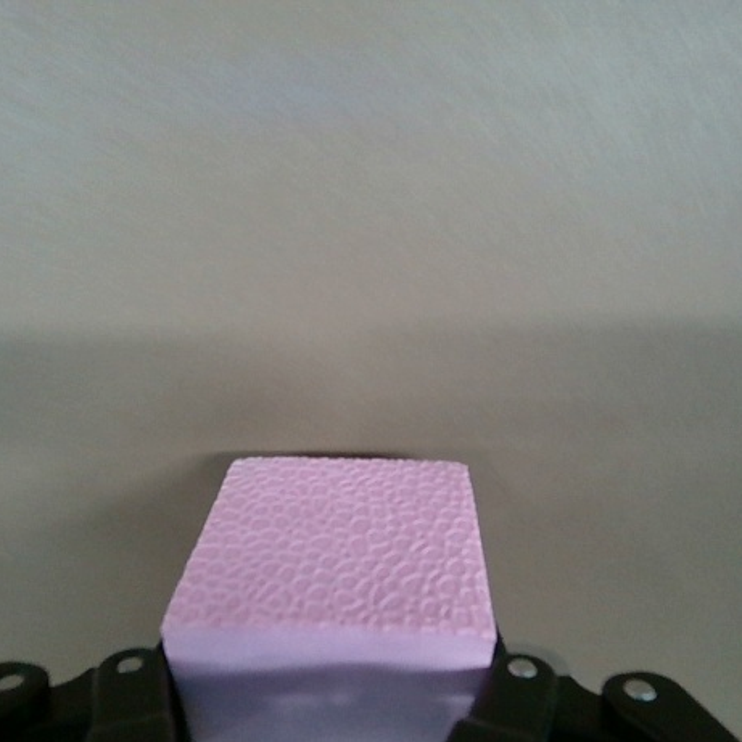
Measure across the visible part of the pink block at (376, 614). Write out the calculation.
Physical span ≈ 5.8 cm
Endpoints: (166, 614), (491, 614)
Span in the image = 491 - 166 = 325 px
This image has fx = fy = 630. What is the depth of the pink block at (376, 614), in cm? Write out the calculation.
Depth = focal length * physical span / span in the image = 630 * 5.8 / 325 = 11.2 cm
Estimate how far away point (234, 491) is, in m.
0.142
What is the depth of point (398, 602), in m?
0.112
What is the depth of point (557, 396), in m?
0.183
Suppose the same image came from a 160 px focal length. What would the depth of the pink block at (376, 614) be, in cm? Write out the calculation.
Depth = focal length * physical span / span in the image = 160 * 5.8 / 325 = 2.9 cm
